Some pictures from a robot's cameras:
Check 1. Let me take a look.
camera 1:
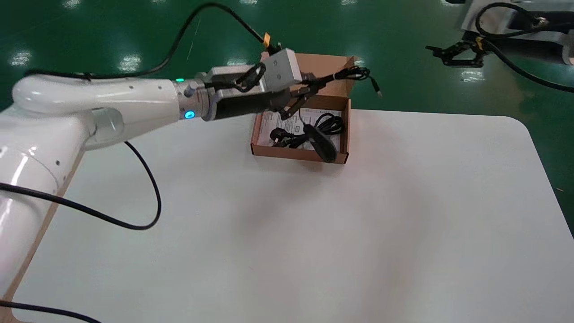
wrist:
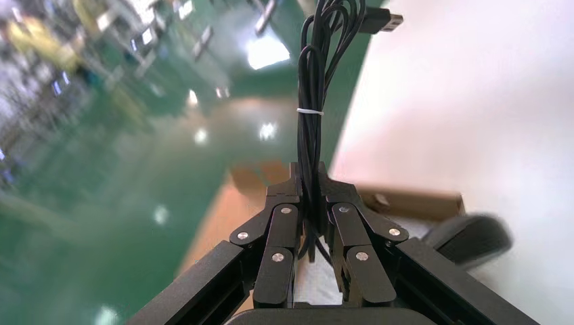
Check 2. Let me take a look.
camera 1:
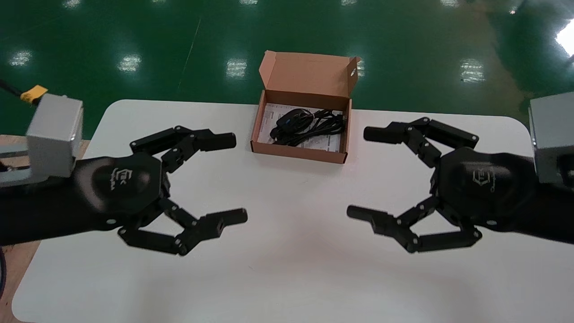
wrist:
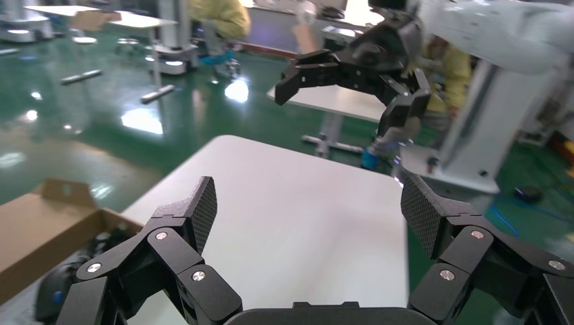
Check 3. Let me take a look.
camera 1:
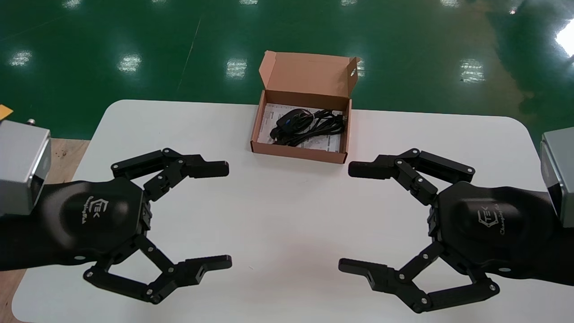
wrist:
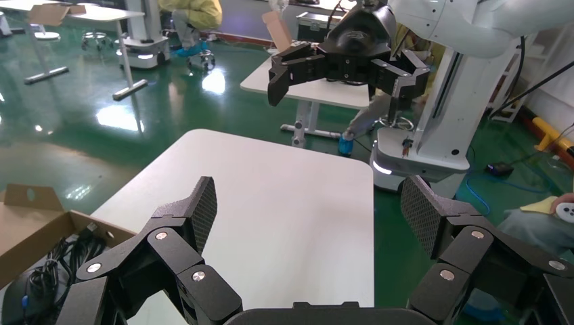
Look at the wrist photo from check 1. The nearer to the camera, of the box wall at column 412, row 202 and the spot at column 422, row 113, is the box wall at column 412, row 202.
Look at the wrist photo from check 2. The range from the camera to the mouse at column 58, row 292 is 412 mm.
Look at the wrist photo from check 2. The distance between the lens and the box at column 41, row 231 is 496 mm.
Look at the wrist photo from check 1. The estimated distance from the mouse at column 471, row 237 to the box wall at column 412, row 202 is 75 mm.
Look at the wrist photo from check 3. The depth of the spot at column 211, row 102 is 3045 mm.
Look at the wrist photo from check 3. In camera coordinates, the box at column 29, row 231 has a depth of 501 mm.
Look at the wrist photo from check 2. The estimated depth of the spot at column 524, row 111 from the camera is 1553 mm.
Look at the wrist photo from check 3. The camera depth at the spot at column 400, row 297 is 1469 mm.
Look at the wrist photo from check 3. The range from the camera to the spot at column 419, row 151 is 1911 mm.
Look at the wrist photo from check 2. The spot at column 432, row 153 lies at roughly 2092 mm from the camera.
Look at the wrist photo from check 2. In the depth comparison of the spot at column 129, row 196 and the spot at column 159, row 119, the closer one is the spot at column 129, row 196.
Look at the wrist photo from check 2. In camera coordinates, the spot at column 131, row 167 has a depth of 2061 mm.
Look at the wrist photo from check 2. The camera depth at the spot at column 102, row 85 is 3330 mm.
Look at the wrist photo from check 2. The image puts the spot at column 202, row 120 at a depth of 2815 mm.
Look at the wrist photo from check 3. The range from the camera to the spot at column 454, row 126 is 1762 mm.
